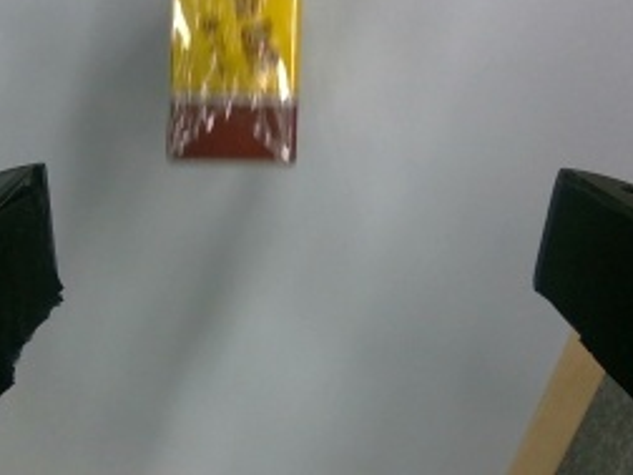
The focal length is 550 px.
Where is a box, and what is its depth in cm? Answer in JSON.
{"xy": [234, 11], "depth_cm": 9.2}
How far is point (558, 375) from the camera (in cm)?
23.7
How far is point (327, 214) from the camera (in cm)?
22.1
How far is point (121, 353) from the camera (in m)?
0.24
